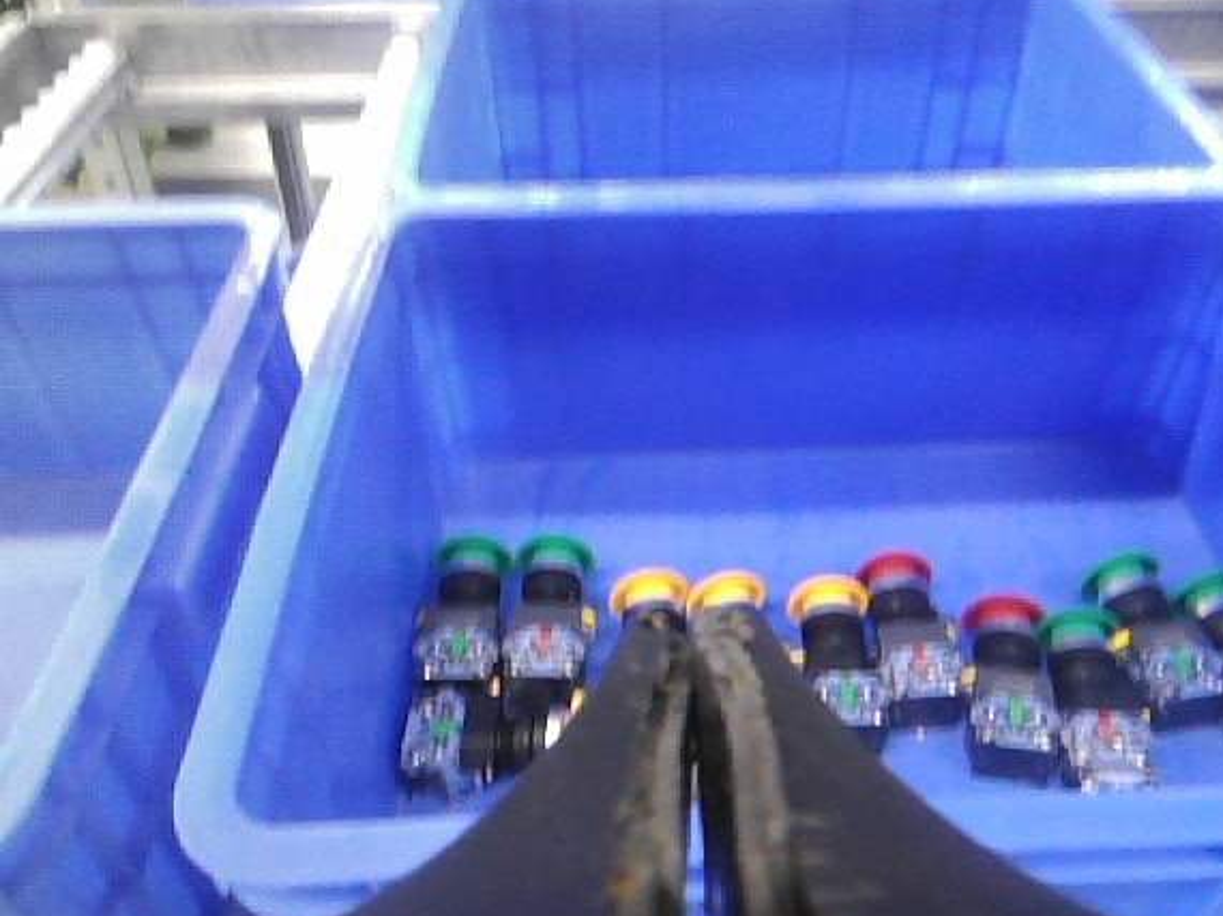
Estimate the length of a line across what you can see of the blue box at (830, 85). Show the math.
Physical size: about 42.8 cm
Edge pixels: (417, 85), (1181, 85)
Apparent size = 1181 - 417 = 764 px
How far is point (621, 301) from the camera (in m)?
0.52
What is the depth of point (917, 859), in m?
0.07
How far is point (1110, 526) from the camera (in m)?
0.56
